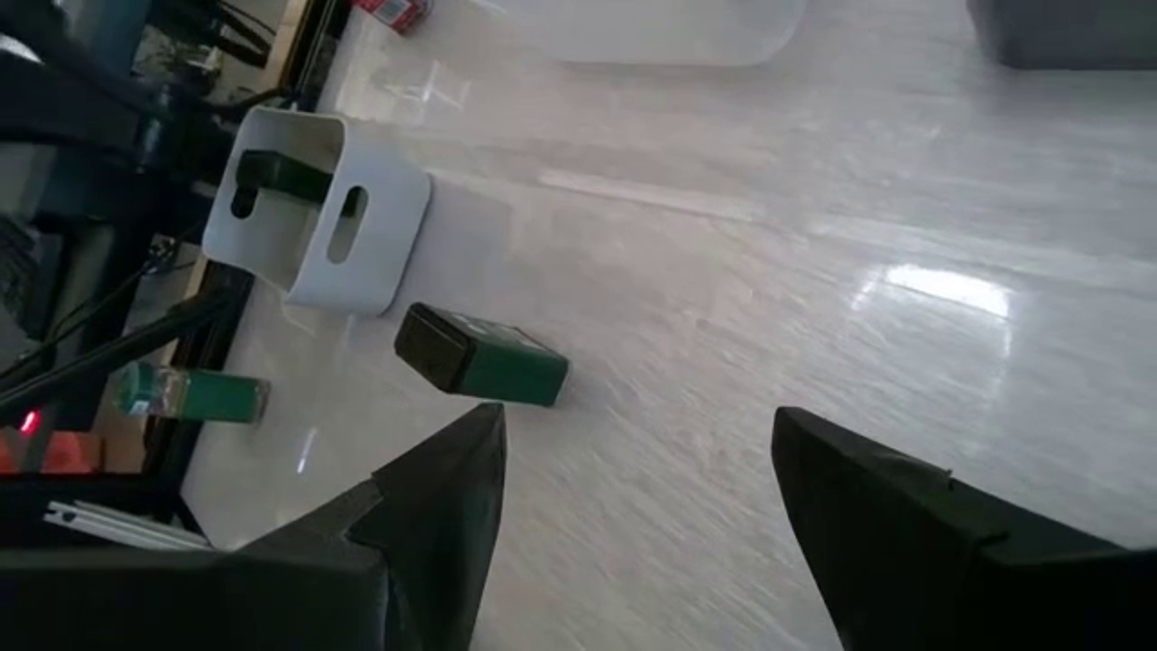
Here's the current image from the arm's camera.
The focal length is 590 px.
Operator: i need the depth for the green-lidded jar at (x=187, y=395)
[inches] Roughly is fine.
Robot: 20 inches
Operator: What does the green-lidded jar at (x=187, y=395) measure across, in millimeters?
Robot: 43 millimeters
